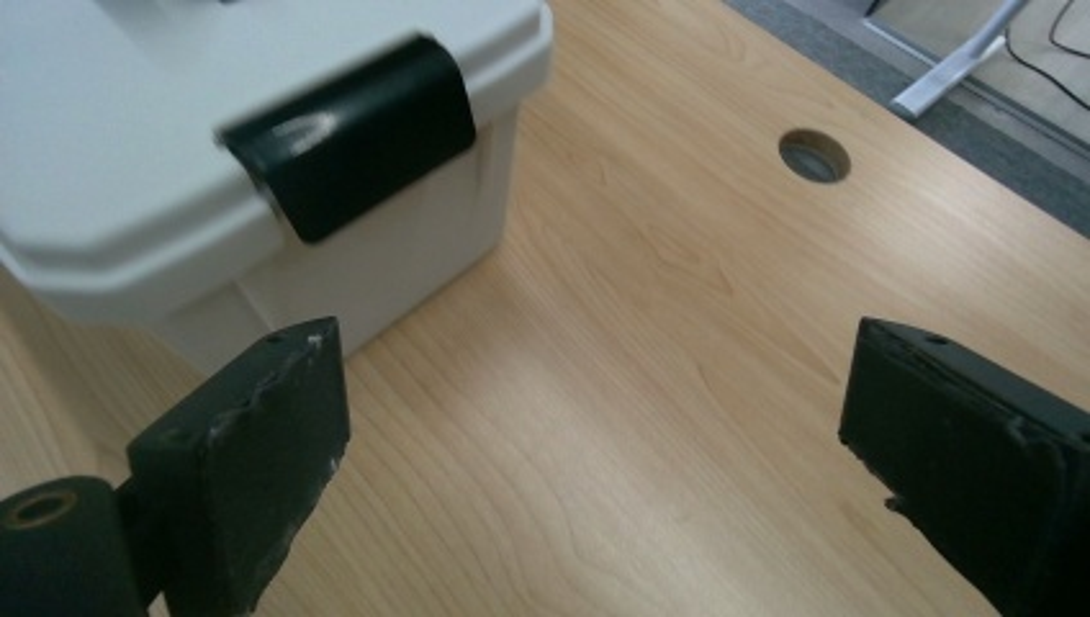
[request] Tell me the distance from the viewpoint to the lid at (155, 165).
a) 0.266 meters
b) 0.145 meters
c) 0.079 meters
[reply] b) 0.145 meters
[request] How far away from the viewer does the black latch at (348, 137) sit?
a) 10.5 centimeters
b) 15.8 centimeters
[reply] b) 15.8 centimeters
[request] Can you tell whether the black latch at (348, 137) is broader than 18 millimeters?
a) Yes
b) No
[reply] a) Yes
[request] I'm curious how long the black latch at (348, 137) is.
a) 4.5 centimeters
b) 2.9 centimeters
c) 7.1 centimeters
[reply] c) 7.1 centimeters
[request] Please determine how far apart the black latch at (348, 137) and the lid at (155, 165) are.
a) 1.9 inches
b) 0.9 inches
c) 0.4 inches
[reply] a) 1.9 inches
